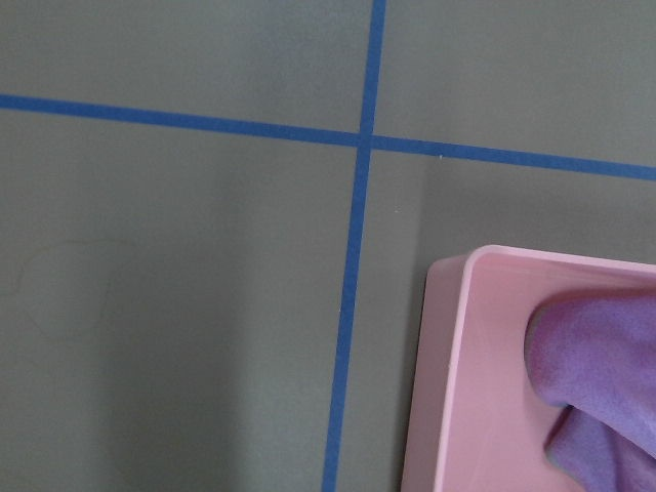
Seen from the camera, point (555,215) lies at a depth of 13.9 inches.
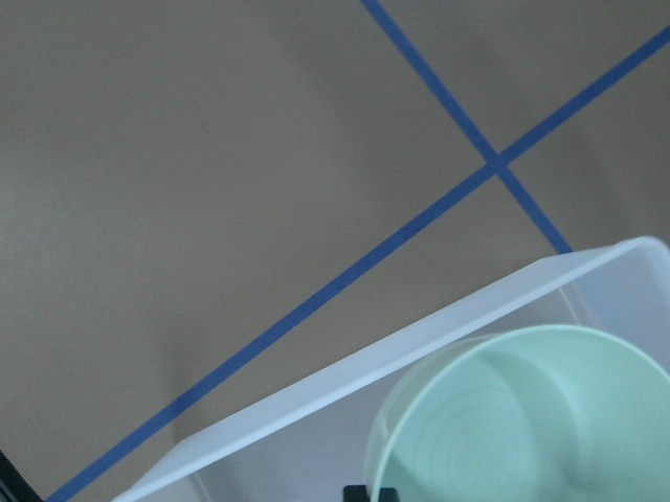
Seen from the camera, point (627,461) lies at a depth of 8.0 inches.
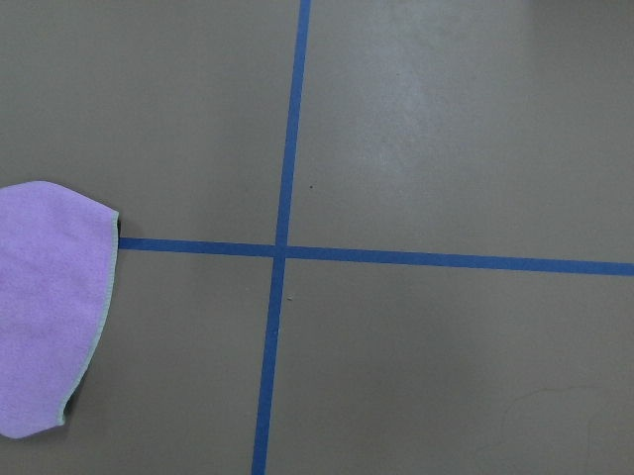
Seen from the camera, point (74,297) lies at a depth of 14.1 inches.
